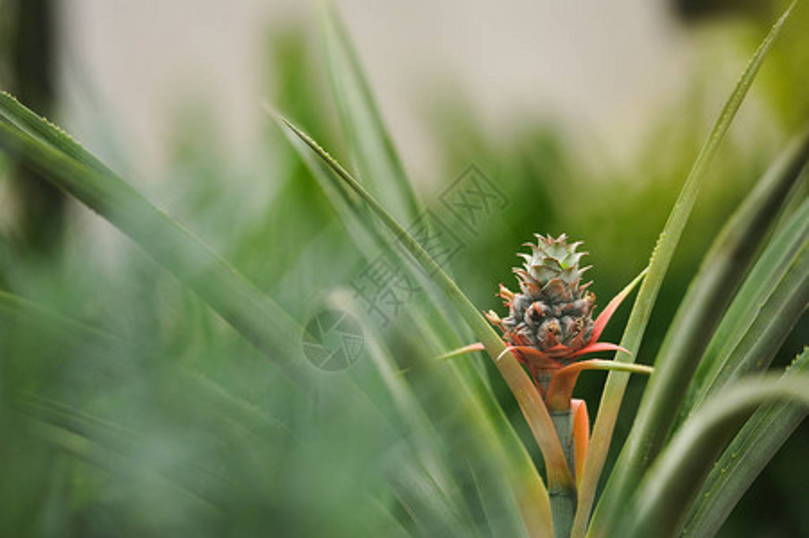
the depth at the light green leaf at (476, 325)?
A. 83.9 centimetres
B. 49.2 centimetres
A
